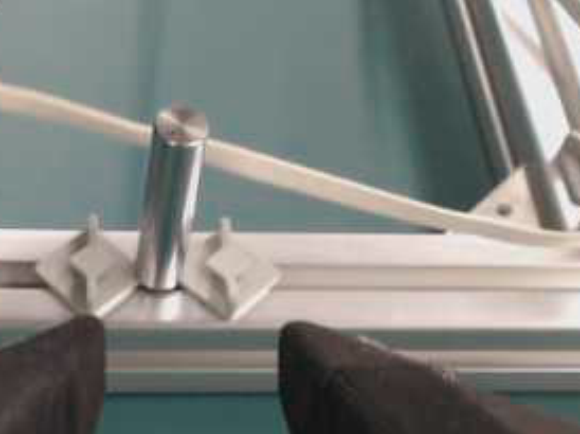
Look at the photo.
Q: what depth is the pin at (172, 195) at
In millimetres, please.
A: The depth is 303mm.
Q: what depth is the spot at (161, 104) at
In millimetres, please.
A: The depth is 405mm.
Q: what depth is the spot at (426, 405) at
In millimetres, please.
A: The depth is 107mm.
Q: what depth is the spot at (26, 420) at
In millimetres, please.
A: The depth is 105mm.
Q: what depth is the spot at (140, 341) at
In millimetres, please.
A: The depth is 326mm.
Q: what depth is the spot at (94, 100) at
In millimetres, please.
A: The depth is 401mm.
